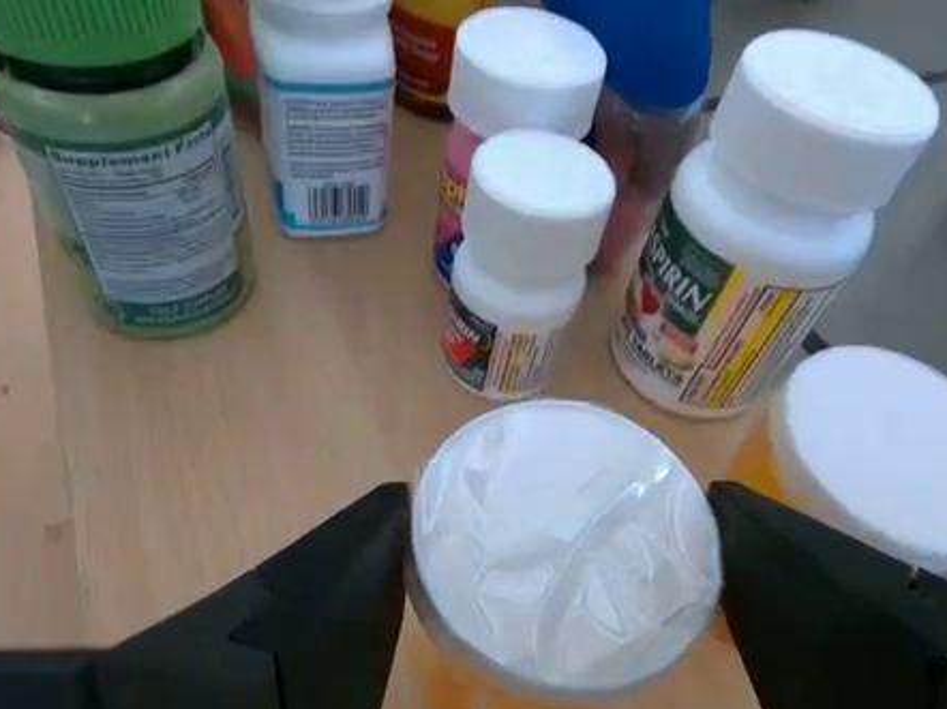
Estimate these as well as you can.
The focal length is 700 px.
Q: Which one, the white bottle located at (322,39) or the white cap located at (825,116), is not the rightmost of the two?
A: The white bottle
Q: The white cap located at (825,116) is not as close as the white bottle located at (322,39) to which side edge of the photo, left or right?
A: Left
